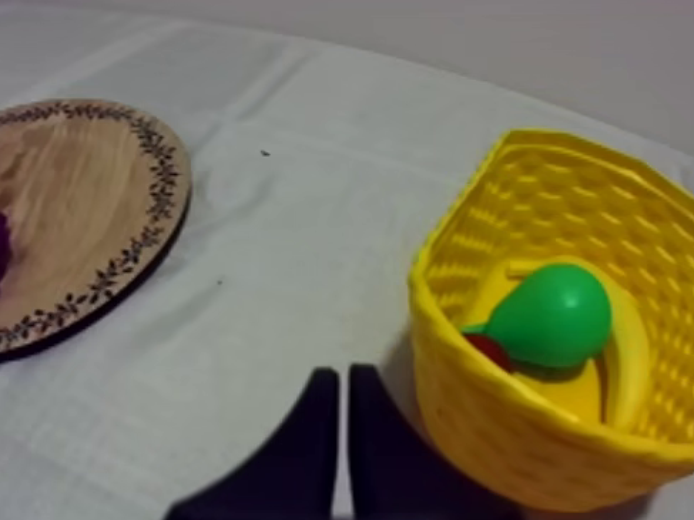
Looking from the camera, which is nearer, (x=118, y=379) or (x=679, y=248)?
(x=118, y=379)

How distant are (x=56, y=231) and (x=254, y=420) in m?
0.209

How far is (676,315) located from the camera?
322 millimetres

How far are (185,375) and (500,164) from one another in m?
0.224

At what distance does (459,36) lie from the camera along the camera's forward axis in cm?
58.4

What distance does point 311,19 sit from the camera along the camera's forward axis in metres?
0.624

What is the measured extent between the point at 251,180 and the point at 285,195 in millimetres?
33

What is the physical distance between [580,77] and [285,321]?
0.448m

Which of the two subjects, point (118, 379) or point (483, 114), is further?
point (483, 114)

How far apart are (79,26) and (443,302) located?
2.038 feet

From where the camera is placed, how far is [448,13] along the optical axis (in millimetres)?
572

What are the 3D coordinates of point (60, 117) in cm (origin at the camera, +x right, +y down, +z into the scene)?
(-27.2, -13.4, 46.3)

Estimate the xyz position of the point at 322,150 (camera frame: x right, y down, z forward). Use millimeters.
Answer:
(-21, -94, 469)

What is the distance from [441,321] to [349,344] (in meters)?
0.129

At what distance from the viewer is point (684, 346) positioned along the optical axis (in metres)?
0.297

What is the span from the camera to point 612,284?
0.364 meters

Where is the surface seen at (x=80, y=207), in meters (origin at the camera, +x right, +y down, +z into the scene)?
(-0.202, -0.040, 0.385)

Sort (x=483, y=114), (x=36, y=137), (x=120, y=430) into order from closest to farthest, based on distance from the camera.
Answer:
(x=120, y=430) → (x=36, y=137) → (x=483, y=114)

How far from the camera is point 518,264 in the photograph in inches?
15.13

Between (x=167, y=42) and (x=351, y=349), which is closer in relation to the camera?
(x=351, y=349)

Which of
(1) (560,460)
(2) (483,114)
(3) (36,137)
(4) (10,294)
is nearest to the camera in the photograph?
(1) (560,460)

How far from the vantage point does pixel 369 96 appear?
0.548 meters

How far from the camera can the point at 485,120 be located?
1.771 ft
